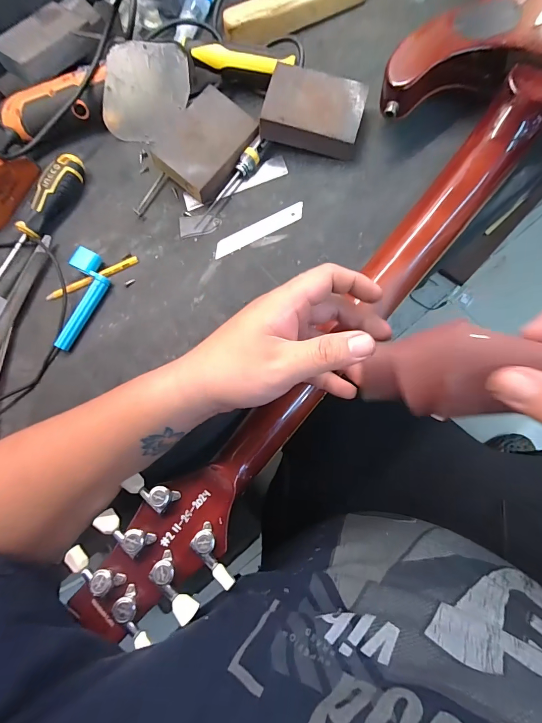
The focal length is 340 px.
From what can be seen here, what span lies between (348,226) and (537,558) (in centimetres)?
42.4

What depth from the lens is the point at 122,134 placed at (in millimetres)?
420

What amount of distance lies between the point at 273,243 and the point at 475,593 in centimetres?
36.8

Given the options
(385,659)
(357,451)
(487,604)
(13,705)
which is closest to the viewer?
(13,705)

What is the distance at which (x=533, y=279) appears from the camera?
1.09 m

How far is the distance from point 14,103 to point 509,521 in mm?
768

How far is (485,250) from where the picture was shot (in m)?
1.05

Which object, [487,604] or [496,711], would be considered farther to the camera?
[487,604]

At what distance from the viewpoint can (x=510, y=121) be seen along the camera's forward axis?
0.32m

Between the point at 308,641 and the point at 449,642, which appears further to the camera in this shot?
the point at 449,642

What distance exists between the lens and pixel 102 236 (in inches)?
15.73

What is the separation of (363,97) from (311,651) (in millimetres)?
481

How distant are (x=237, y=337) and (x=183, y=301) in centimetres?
15.5

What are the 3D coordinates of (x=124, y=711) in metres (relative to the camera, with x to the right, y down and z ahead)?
(-0.074, 0.177, 0.174)

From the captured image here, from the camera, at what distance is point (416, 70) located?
0.32 metres

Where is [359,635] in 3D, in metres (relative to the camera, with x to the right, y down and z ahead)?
(0.060, 0.186, 0.233)

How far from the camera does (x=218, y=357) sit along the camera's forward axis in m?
0.23

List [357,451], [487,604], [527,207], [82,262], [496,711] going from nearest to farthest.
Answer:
[496,711], [487,604], [82,262], [357,451], [527,207]

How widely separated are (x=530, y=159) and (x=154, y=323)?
0.41 meters

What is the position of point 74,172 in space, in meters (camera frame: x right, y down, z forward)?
(-0.229, -0.220, 0.400)

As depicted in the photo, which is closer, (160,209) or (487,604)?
(487,604)

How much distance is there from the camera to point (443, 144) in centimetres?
35.7

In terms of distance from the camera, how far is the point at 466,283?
107.2 centimetres
